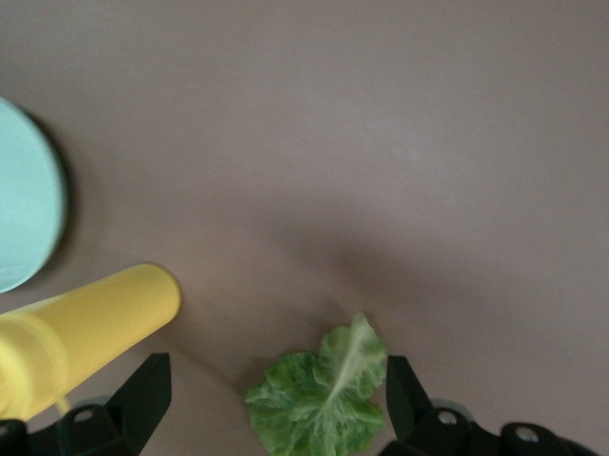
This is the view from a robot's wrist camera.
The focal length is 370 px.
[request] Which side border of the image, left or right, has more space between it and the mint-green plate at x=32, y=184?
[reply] right
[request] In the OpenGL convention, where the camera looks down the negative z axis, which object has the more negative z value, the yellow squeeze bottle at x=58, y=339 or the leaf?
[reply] the leaf
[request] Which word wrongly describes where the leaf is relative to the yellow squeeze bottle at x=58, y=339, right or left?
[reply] left
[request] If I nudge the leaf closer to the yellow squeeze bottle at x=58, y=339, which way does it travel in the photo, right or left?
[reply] left
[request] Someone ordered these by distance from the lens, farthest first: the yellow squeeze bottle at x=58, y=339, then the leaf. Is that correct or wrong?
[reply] wrong
